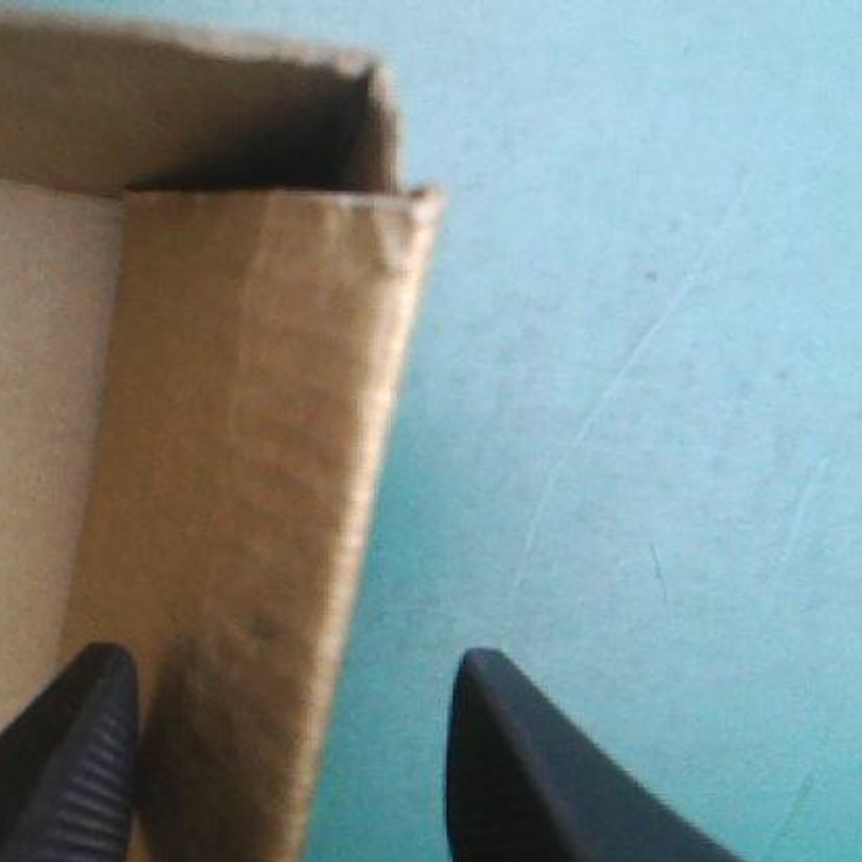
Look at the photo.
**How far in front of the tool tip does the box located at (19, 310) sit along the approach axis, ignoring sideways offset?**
roughly 80 mm

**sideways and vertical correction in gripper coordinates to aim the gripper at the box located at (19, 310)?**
49 mm left, 31 mm up

